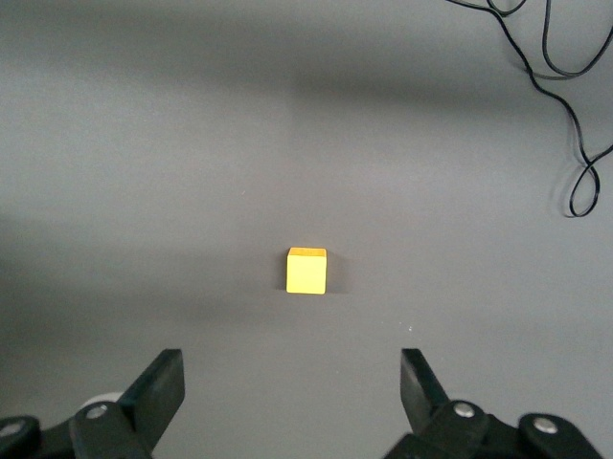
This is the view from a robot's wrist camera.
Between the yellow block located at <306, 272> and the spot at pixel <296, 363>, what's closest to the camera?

The yellow block located at <306, 272>

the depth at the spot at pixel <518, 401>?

55.9 cm

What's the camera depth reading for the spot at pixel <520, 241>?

51.9 cm

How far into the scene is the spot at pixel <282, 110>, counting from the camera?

49.4 cm

